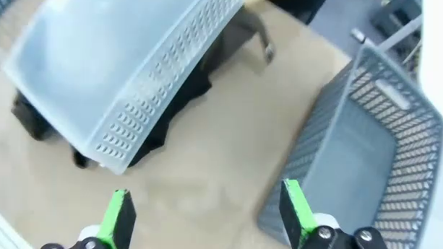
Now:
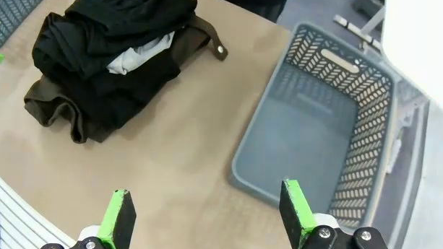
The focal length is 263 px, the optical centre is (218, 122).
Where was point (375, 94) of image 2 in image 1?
[420, 135]
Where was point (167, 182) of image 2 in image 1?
[185, 222]
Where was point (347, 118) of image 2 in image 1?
[386, 156]
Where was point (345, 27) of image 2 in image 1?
[362, 42]
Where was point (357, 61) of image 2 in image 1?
[412, 98]
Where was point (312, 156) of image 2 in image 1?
[350, 199]
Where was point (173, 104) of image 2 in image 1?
[199, 123]
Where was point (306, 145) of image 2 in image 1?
[345, 185]
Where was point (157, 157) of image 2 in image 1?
[175, 190]
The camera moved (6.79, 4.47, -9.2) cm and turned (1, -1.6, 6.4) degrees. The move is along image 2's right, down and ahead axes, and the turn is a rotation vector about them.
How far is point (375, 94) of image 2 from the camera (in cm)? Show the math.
In image 1: (420, 135)
Lens distortion: too large to triangulate
Depth by eye ≈ 46.5 cm
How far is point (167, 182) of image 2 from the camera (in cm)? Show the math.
In image 1: (185, 222)
Lens distortion: too large to triangulate
Depth by eye ≈ 43.5 cm
